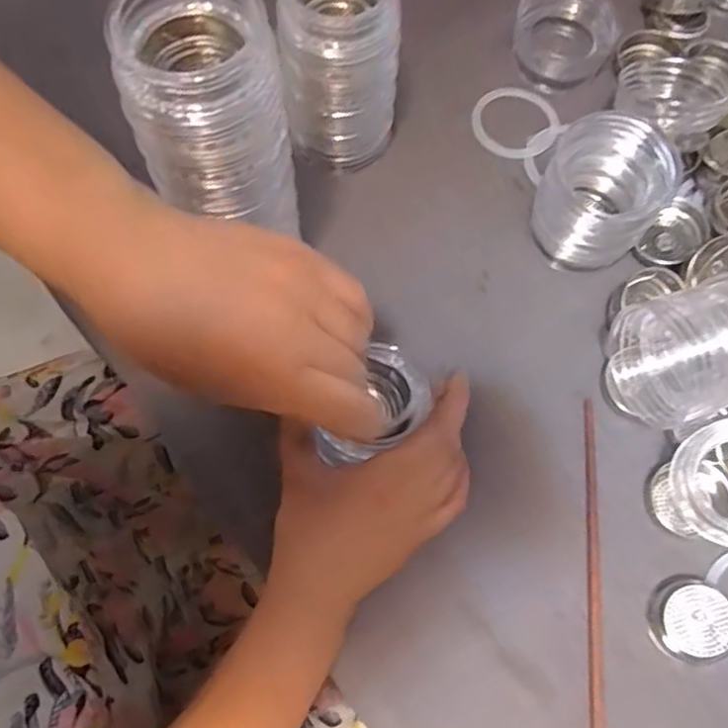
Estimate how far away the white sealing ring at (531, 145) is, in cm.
43.8
